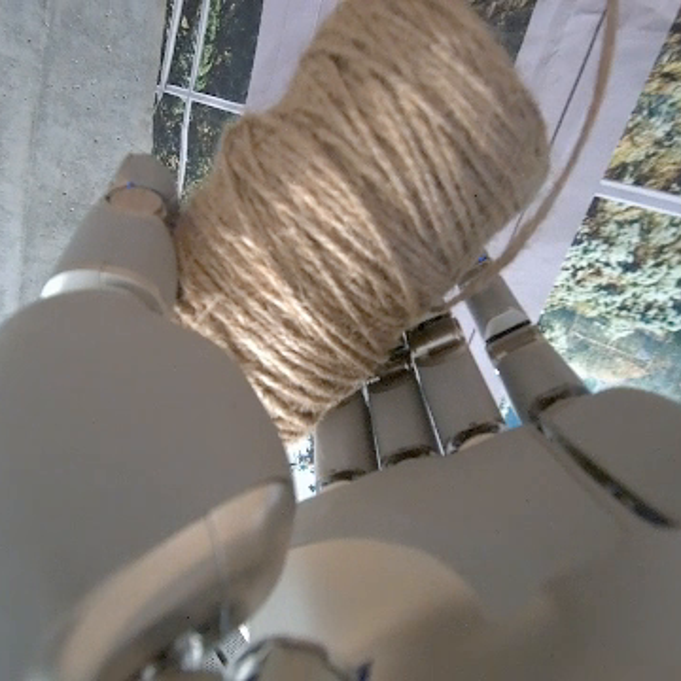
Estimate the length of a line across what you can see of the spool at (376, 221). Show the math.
Real span ≈ 5.7 cm
Endpoints: (255, 112), (449, 287)
Span in the image = sqrt((449 - 255)^2 + (287 - 112)^2) = 261 px
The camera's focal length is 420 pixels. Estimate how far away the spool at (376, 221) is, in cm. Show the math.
Distance = focal length * real span / span in the image = 420 * 5.7 / 261 = 9.2 cm
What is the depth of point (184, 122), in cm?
69.3
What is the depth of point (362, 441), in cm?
11.5
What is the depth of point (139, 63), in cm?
78.1
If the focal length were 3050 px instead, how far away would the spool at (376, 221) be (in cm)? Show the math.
Distance = focal length * real span / span in the image = 3050 * 5.7 / 261 = 66.6 cm
